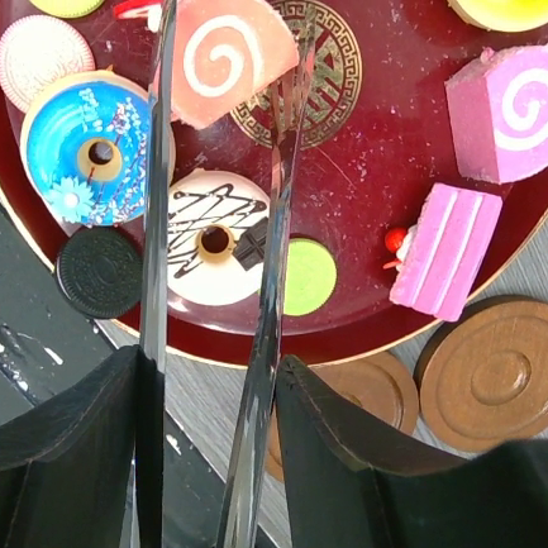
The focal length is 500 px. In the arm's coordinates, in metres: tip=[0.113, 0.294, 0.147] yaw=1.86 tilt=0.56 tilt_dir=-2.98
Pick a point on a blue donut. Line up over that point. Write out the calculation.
Blue donut: at (91, 110)
Where the gripper would land: (194, 277)
Offset right in the picture ≈ -0.043 m
Offset up in the picture ≈ 0.075 m
Picture right, in the arm's axes = (cos(yaw), sin(yaw)) = (cos(1.86), sin(1.86)) = (-0.285, 0.958)
Picture up, in the arm's axes = (-sin(yaw), cos(yaw)) = (-0.958, -0.285)
Move = offset right × picture right + offset up × picture up = -0.043 × (-0.285, 0.958) + 0.075 × (-0.958, -0.285) = (-0.060, -0.063) m
New position = tip + move = (0.113, 0.294) + (-0.060, -0.063) = (0.053, 0.231) m
Distance to move = √((-0.060)² + (-0.063)²) = 0.087 m
Lined up before moving (within 0.02 m)? 0.087 ≥ 0.02, so no
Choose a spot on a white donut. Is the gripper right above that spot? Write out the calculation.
White donut: at (206, 199)
Where the gripper would land: (194, 277)
Offset right in the picture ≈ 0.006 m
Offset up in the picture ≈ 0.038 m
Picture right, in the arm's axes = (cos(yaw), sin(yaw)) = (cos(1.86), sin(1.86)) = (-0.285, 0.958)
Picture up, in the arm's axes = (-sin(yaw), cos(yaw)) = (-0.958, -0.285)
Move = offset right × picture right + offset up × picture up = 0.006 × (-0.285, 0.958) + 0.038 × (-0.958, -0.285) = (-0.038, -0.005) m
New position = tip + move = (0.113, 0.294) + (-0.038, -0.005) = (0.075, 0.289) m
Distance to move = √((-0.038)² + (-0.005)²) = 0.038 m
Lined up (within 0.02 m)? 0.038 ≥ 0.02, so no
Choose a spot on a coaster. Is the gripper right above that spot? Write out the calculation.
Coaster: at (499, 373)
Where the gripper would land: (194, 277)
Offset right in the picture ≈ 0.195 m
Offset up in the picture ≈ -0.076 m
Picture right, in the arm's axes = (cos(yaw), sin(yaw)) = (cos(1.86), sin(1.86)) = (-0.285, 0.958)
Picture up, in the arm's axes = (-sin(yaw), cos(yaw)) = (-0.958, -0.285)
Move = offset right × picture right + offset up × picture up = 0.195 × (-0.285, 0.958) + (-0.076) × (-0.958, -0.285) = (0.017, 0.208) m
New position = tip + move = (0.113, 0.294) + (0.017, 0.208) = (0.130, 0.502) m
Distance to move = √(0.017² + 0.208²) = 0.209 m
Lined up (within 0.02 m)? 0.209 ≥ 0.02, so no
